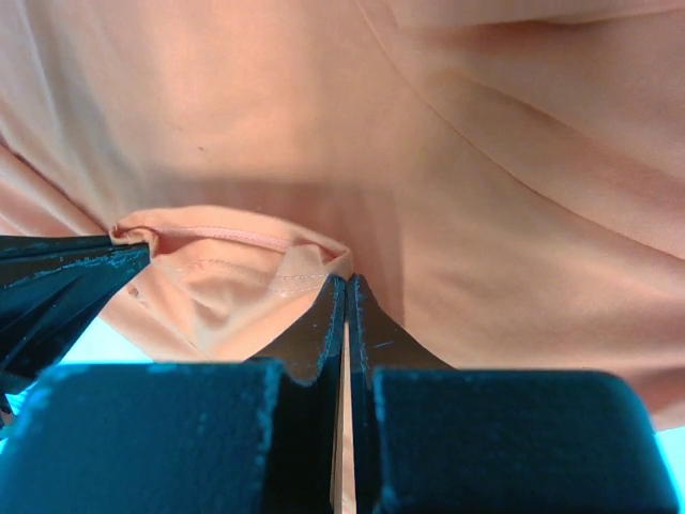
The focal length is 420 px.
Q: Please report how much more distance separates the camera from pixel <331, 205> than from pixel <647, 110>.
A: 6.6 centimetres.
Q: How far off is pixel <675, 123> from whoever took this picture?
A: 10.8 centimetres.
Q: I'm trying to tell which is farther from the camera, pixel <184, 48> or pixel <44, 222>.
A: Pixel <44, 222>.
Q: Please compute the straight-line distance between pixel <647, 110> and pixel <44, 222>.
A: 34.6 centimetres.
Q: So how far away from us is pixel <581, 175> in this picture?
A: 12.6 centimetres.
